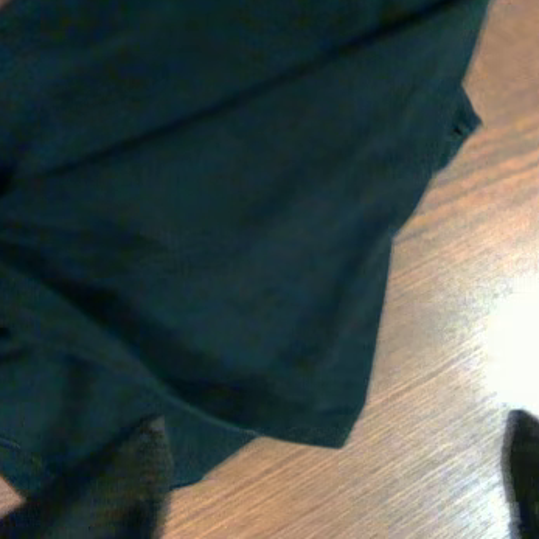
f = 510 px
How big is the sideways gap from the hand to the black garment at (271, 101), and which way? No need to be exact.
2 cm to the left
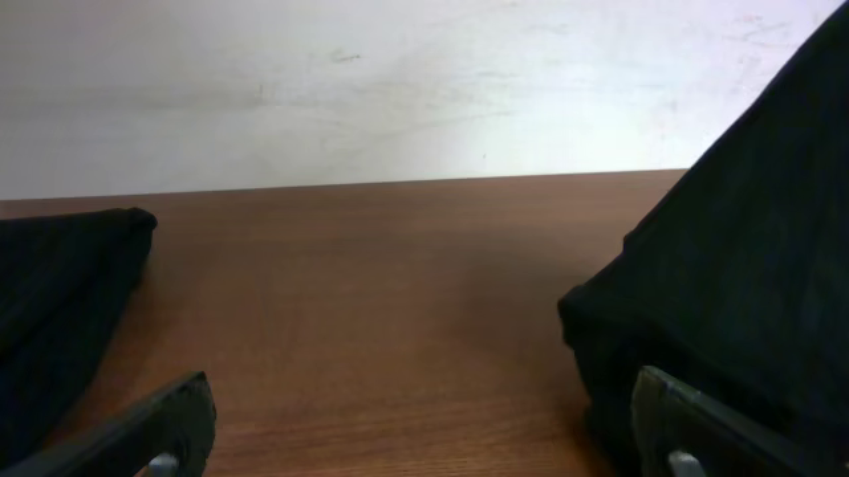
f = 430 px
How big is the sideways gap from the hand to the black garment at (72, 256), and which way? No need to be exact.
27 cm to the left
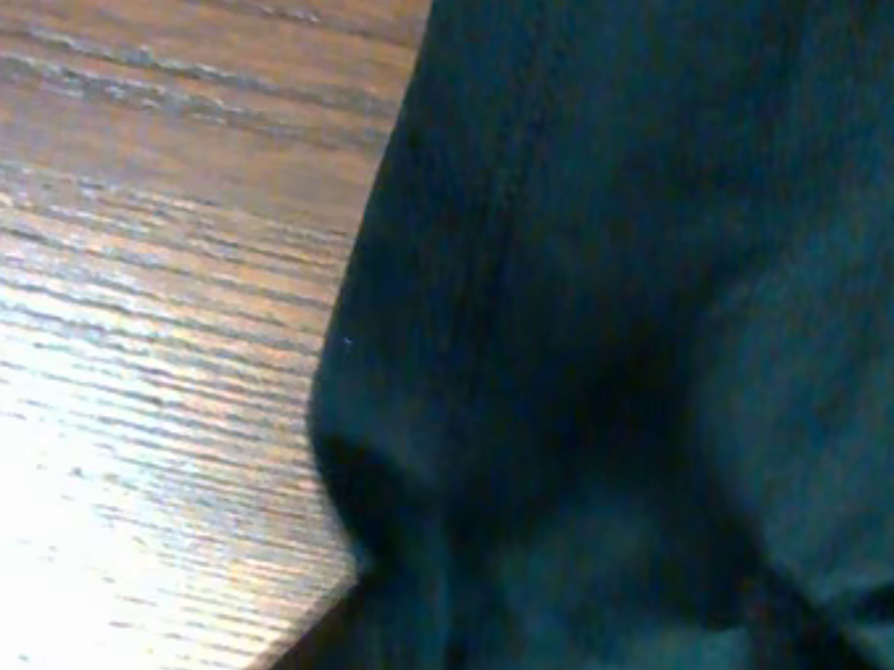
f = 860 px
How big is the sideways gap from the hand to the black garment at (882, 291), and which way? No need to be exact.
3 cm to the right
